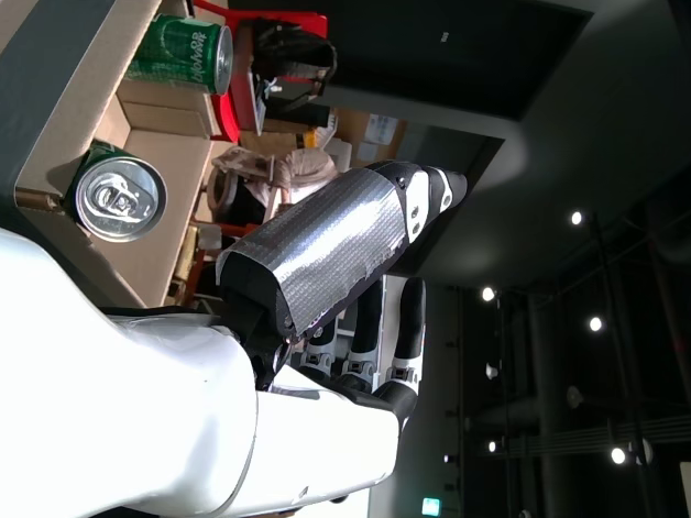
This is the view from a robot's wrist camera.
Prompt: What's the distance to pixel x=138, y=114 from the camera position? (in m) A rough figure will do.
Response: 0.5 m

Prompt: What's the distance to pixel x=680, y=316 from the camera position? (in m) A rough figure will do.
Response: 3.8 m

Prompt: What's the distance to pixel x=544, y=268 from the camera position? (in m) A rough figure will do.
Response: 5.4 m

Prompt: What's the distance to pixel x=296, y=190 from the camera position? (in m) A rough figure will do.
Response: 2.5 m

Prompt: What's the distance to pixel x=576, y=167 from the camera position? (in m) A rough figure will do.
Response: 3.9 m

